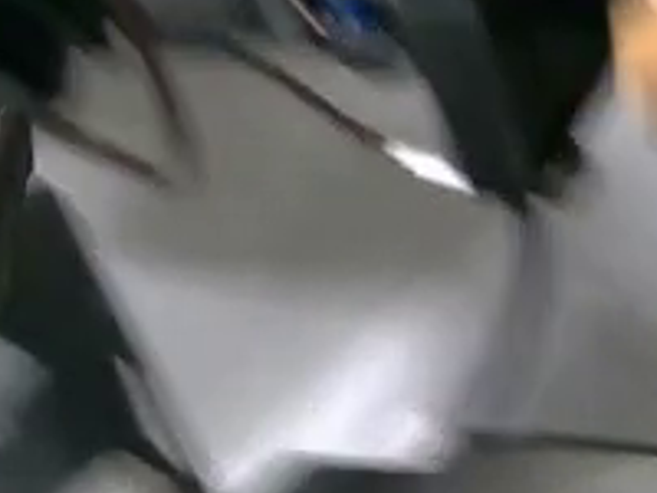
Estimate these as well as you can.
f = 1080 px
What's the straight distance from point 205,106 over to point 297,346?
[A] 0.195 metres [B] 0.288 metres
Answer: [B]
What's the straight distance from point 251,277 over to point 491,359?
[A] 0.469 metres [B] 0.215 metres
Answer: [B]
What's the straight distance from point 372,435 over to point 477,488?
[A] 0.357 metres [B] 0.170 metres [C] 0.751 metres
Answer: [A]
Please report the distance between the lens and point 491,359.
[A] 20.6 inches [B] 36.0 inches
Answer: [B]
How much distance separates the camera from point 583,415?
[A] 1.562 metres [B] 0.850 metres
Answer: [B]
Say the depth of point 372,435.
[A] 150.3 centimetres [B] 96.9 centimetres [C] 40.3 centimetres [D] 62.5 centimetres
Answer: [B]
